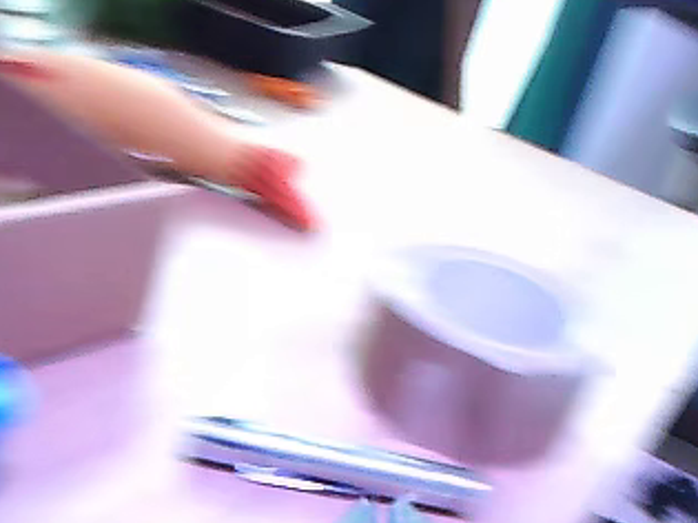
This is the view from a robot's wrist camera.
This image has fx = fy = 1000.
depth from camera for the torch @ <333, 464>
I'd estimate 0.353 m.
What's the z-distance of point <98, 271> from the camera?
Somewhere near 0.385 m.
Distance, the torch @ <333, 464> to point <391, 304>?
0.076 m
Determine whether point <189, 506> or point <391, 304> is closer to the camera.
Looks like point <189, 506>.
Determine whether point <238, 384> is located at a distance greater than 0.7 m from the camera. Reply YES or NO.
NO.
Roughly how much farther back than point <329, 249> is point <60, 47>?
Point <60, 47> is farther by 0.195 m.
Can you estimate how far point <60, 47> is from point <98, 271>?
It comes to 0.409 m.
Checking: how far is point <196, 36> from my camera right now?
Its depth is about 0.815 m.
